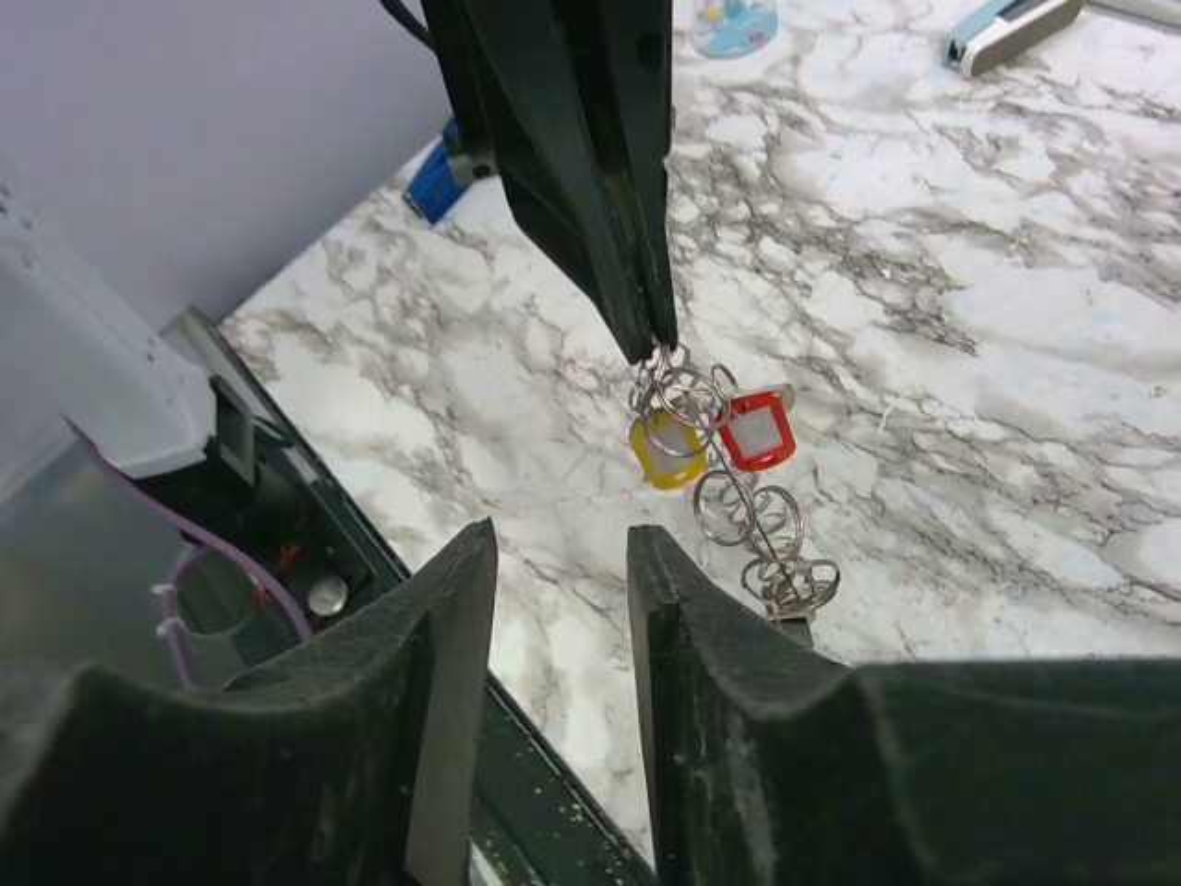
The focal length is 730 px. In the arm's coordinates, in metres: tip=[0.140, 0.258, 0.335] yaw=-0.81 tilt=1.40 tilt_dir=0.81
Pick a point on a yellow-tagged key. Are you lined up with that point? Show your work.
Yellow-tagged key: at (667, 469)
Spot straight below the gripper: (727, 740)
Offset right in the picture ≈ 0.013 m (as if seen from straight overhead; perspective puts the point's pixel left of the landing spot)
Offset up in the picture ≈ 0.050 m
Picture right, in the arm's axes = (cos(yaw), sin(yaw)) = (cos(-0.81), sin(-0.81)) = (0.689, -0.724)
Picture up, in the arm's axes = (-sin(yaw), cos(yaw)) = (0.724, 0.689)
Move = offset right × picture right + offset up × picture up = 0.013 × (0.689, -0.724) + 0.050 × (0.724, 0.689) = (0.045, 0.025) m
Goal = tip + move = (0.140, 0.258) + (0.045, 0.025) = (0.185, 0.283) m
Length of the move = √(0.045² + 0.025²) = 0.051 m
Lined up (within 0.02 m)? 0.051 ≥ 0.02, so no
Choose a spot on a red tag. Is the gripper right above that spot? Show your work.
Red tag: at (757, 434)
Spot straight below the gripper: (727, 740)
Offset right in the picture ≈ 0.042 m
Offset up in the picture ≈ 0.056 m
Picture right, in the arm's axes = (cos(yaw), sin(yaw)) = (cos(-0.81), sin(-0.81)) = (0.689, -0.724)
Picture up, in the arm's axes = (-sin(yaw), cos(yaw)) = (0.724, 0.689)
Move = offset right × picture right + offset up × picture up = 0.042 × (0.689, -0.724) + 0.056 × (0.724, 0.689) = (0.069, 0.008) m
Goal = tip + move = (0.140, 0.258) + (0.069, 0.008) = (0.209, 0.266) m
Length of the move = √(0.069² + 0.008²) = 0.069 m
Lined up (within 0.02 m)? 0.069 ≥ 0.02, so no
